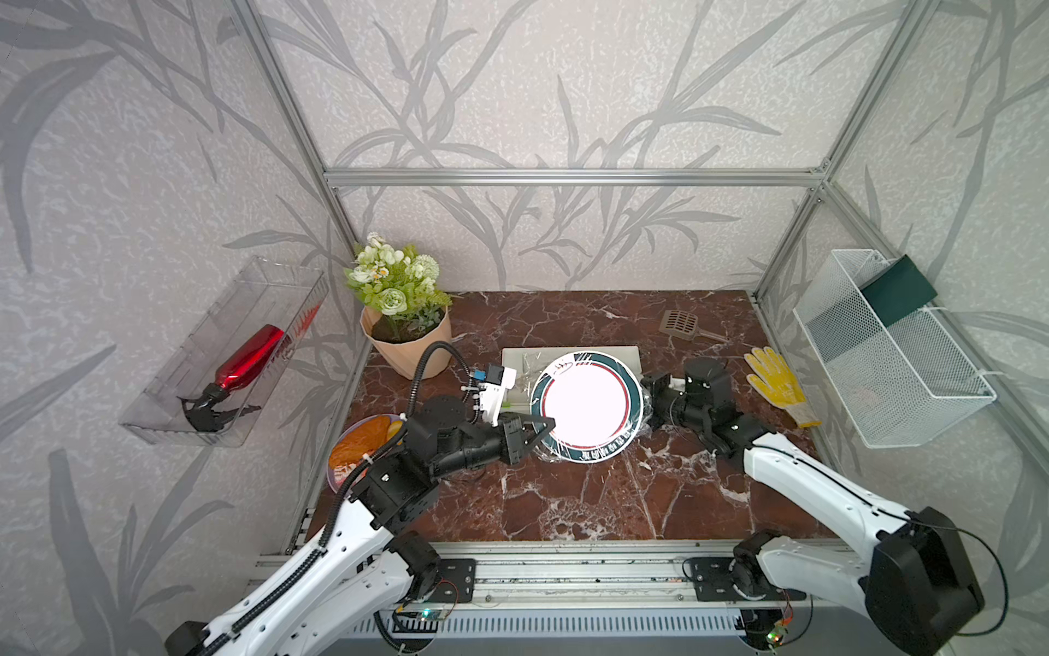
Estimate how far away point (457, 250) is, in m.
1.155
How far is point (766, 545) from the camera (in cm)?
65.4
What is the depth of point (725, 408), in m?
0.633
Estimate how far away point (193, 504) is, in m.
0.642
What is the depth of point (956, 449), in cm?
67.7
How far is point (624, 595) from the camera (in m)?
0.736
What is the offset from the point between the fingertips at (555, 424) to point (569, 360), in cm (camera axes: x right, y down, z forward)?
2.3, -10.4, -0.7
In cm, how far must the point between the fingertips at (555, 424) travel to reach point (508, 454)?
11.0
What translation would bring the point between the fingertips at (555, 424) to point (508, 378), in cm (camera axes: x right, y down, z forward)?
-7.2, -7.8, -3.7
